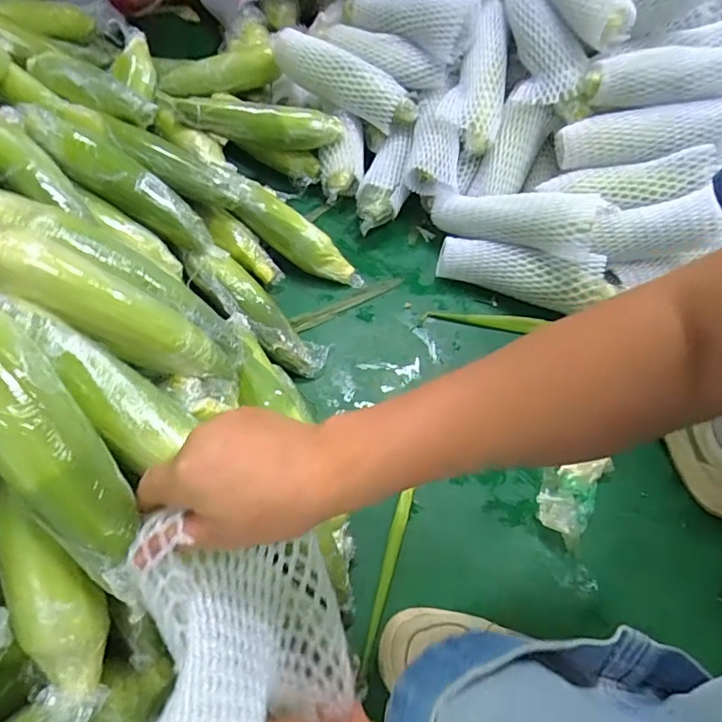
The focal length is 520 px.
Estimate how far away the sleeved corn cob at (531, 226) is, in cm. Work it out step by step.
Edge pixels: (430, 217), (593, 227)
Actual size ~ 22.1 cm
Size in the image = sqrt((593 - 430)**2 + (227 - 217)**2) = 163 px
Distance from the camera = focal length * actual size / size in the image = 520 * 22.1 / 163 = 70.5 cm
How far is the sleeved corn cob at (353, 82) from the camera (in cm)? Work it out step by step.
Edge pixels: (273, 38), (415, 119)
Actual size ~ 24.7 cm
Size in the image = sqrt((415 - 273)**2 + (119 - 38)**2) = 163 px
Distance from the camera = focal length * actual size / size in the image = 520 * 24.7 / 163 = 78.8 cm
